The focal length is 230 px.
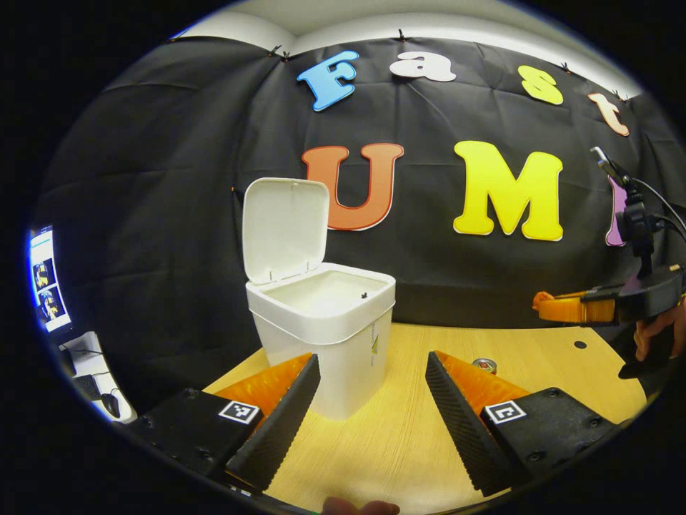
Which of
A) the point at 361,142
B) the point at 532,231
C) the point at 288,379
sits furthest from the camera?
the point at 361,142

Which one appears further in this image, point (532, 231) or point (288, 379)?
point (532, 231)

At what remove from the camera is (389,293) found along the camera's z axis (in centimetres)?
35.0

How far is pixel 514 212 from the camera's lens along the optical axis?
478 millimetres

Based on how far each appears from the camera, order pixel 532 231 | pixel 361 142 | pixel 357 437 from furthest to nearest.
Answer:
pixel 361 142 > pixel 532 231 > pixel 357 437

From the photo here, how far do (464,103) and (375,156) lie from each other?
1.174 feet

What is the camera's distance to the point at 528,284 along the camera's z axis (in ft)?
1.640

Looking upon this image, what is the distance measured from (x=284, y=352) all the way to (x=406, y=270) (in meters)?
0.433

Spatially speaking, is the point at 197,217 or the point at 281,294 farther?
the point at 197,217

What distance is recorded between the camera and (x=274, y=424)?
0.066 metres

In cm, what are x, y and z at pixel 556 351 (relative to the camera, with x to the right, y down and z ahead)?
(63.6, 33.0, 40.7)

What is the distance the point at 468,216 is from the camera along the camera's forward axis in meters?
0.532

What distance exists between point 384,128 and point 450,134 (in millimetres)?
196

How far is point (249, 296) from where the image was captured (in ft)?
1.084

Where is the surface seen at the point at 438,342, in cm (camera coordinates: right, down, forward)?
(27.4, 28.6, 58.8)

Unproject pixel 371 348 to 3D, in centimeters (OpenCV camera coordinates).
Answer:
(4.2, 16.4, 33.5)

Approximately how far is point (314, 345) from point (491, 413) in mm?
236

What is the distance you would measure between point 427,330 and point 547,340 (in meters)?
0.431

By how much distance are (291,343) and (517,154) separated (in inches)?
29.52

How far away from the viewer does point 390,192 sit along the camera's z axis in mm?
605

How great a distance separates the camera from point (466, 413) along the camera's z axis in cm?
6.1

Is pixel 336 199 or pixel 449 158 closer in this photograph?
pixel 449 158

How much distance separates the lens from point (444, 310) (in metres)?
0.630
